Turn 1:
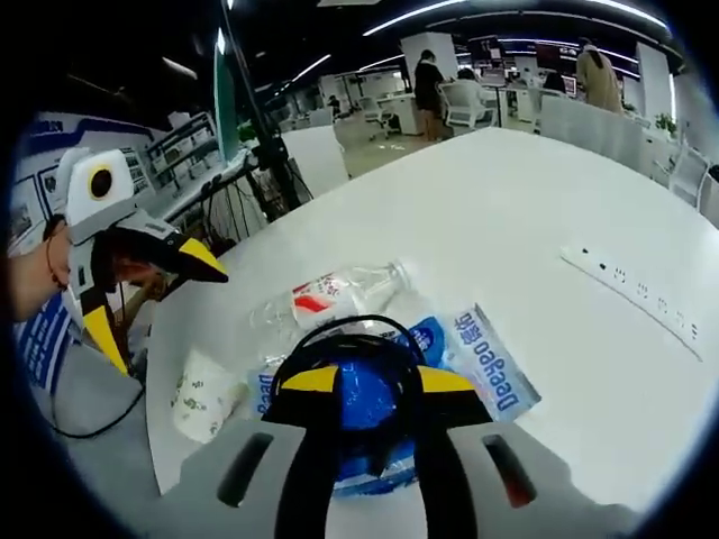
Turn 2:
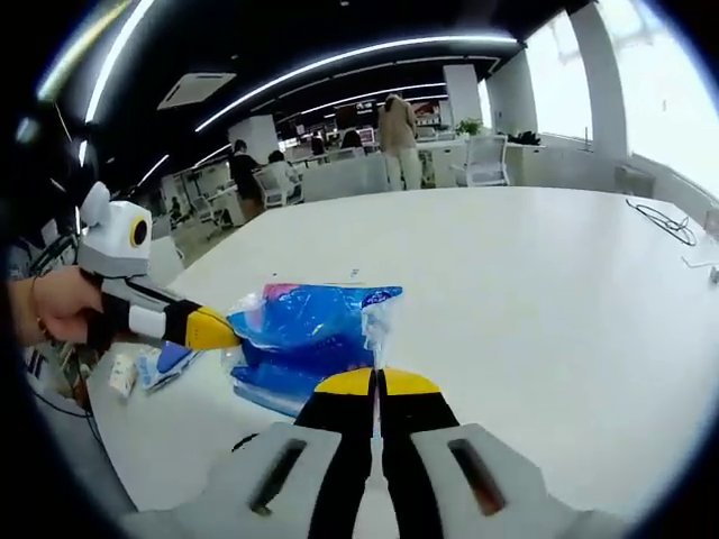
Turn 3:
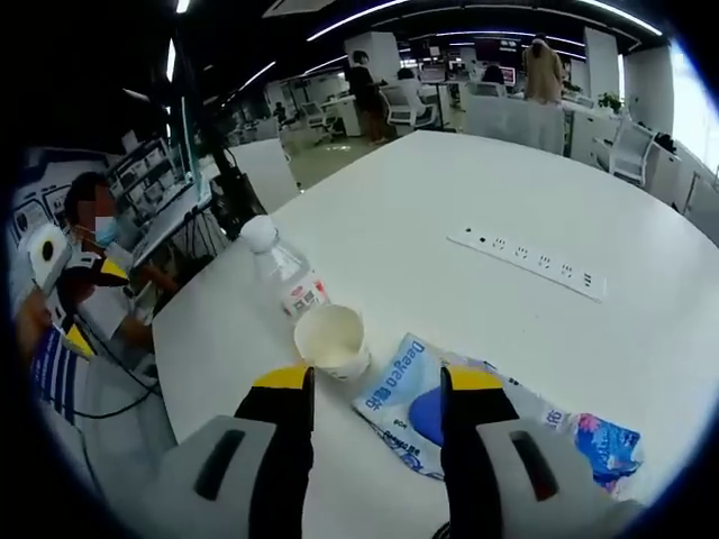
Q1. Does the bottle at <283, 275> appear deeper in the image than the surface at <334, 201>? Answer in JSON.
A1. {"result": false}

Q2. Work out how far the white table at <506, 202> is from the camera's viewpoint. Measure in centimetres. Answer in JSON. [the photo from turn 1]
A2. {"result_cm": 32.5}

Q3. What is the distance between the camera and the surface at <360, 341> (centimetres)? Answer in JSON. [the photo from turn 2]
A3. {"result_cm": 13.5}

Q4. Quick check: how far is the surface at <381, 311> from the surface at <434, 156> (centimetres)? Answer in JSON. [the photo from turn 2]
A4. {"result_cm": 295.9}

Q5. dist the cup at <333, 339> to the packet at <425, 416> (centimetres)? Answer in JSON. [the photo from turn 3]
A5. {"result_cm": 13.4}

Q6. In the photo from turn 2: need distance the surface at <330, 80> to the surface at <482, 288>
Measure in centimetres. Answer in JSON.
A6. {"result_cm": 599.1}

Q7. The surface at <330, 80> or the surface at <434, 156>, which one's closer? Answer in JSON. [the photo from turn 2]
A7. {"result": "surface at <434, 156>"}

